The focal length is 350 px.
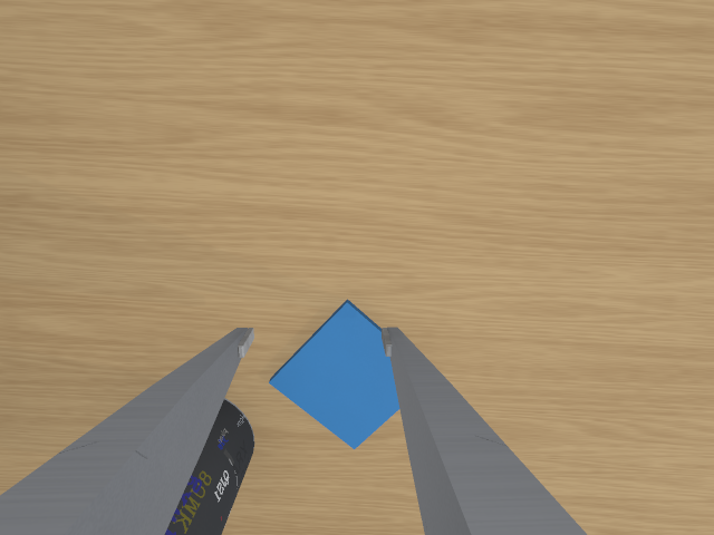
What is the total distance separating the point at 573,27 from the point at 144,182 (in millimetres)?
173

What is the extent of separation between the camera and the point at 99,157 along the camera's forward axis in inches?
5.46

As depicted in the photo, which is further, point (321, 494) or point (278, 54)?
point (321, 494)

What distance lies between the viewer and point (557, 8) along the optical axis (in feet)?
0.408

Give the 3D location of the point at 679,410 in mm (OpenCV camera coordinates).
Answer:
(153, 68, 165)

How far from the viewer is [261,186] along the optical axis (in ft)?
0.462

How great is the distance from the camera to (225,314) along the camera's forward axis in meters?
0.155

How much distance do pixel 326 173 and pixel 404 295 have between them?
6.1 cm

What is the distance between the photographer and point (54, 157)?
0.139 m

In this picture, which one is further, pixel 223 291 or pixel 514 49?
pixel 223 291

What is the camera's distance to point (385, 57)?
0.129m

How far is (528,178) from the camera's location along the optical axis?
139mm

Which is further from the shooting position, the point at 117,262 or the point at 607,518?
the point at 607,518

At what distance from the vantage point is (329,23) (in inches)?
4.97

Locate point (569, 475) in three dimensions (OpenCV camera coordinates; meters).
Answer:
(0.107, 0.105, 0.175)

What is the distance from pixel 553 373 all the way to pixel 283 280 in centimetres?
13.1

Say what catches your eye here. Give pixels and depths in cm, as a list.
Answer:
- tile (343, 376): 15.7 cm

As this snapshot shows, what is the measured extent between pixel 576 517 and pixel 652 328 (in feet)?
0.356
